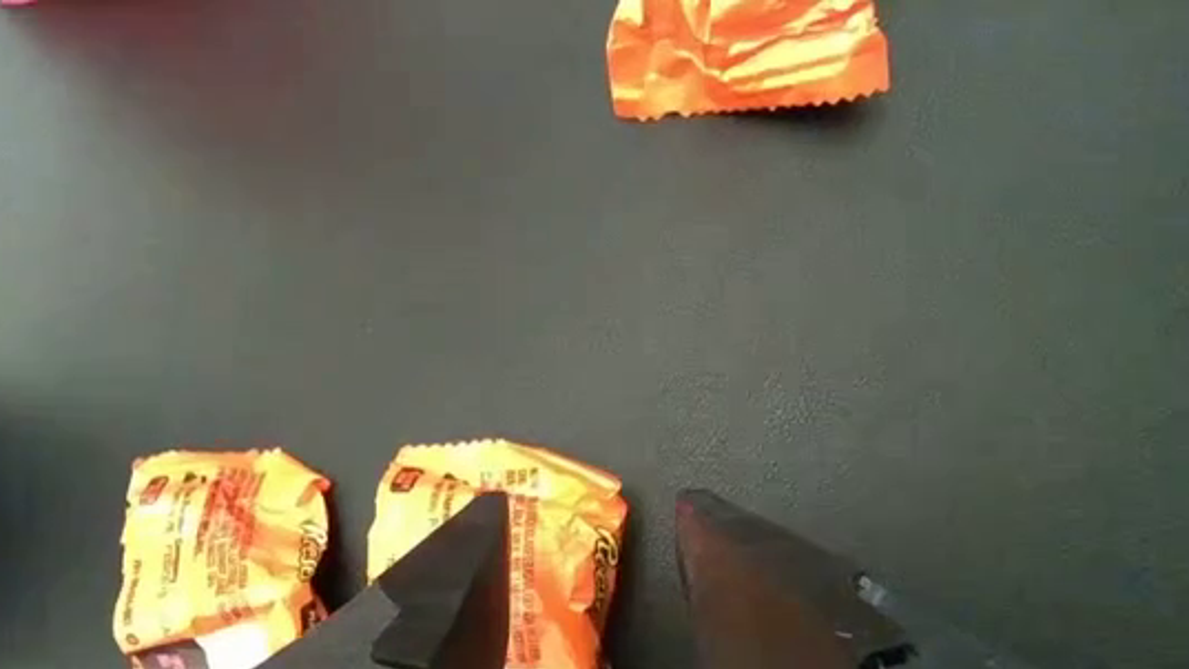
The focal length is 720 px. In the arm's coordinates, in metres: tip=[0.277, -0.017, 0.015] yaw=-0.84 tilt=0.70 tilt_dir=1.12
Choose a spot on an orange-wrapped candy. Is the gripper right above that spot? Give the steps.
Orange-wrapped candy: pixel (550, 543)
Going straight down, the gripper lands at: (604, 539)
Offset right in the picture ≈ -0.008 m
Offset up in the picture ≈ 0.000 m
Picture right, in the arm's axes = (cos(yaw), sin(yaw)) = (cos(-0.84), sin(-0.84)) = (0.667, -0.745)
Picture up, in the arm's axes = (-sin(yaw), cos(yaw)) = (0.745, 0.667)
Move = offset right × picture right + offset up × picture up = -0.008 × (0.667, -0.745) + 0.000 × (0.745, 0.667) = (-0.005, 0.006) m
Target = tip + move = (0.277, -0.017) + (-0.005, 0.006) = (0.272, -0.011) m
Length of the move = √((-0.005)² + 0.006²) = 0.008 m
Lined up (within 0.02 m)? 0.008 < 0.02, so yes
